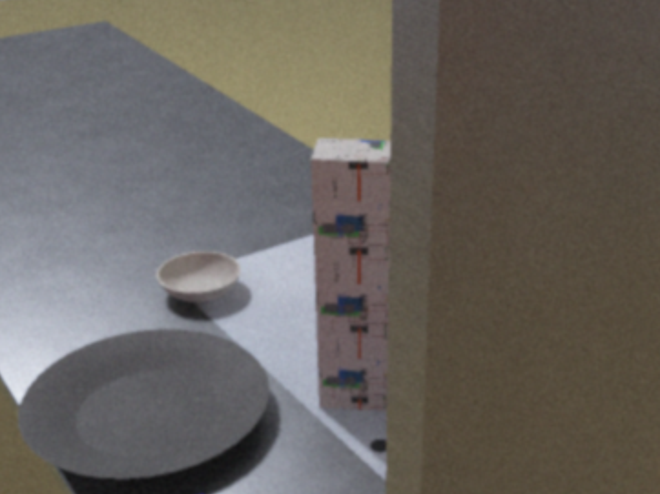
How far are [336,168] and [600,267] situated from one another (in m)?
0.599

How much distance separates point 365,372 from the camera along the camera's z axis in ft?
3.342

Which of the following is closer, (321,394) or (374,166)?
(374,166)

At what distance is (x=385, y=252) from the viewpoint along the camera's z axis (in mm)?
949

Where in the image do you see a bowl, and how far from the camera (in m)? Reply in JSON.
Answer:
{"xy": [199, 276], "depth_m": 1.294}

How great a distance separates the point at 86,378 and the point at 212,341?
0.471 ft

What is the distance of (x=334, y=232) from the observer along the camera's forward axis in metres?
0.945

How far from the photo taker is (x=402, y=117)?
27.3cm

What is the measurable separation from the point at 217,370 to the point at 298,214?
41.9 cm

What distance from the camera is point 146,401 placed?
41.67 inches

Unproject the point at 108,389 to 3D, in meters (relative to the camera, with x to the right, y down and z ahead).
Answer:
(-0.242, 0.156, 1.080)

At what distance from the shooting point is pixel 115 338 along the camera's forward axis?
1.133 meters

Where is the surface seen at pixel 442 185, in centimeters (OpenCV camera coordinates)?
(3.1, -1.7, 27.1)

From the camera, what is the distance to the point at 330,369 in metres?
1.022

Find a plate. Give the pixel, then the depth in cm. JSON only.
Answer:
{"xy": [143, 403], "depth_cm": 105.6}

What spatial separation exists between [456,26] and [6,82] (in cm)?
188.8

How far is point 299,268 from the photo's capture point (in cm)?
131.7
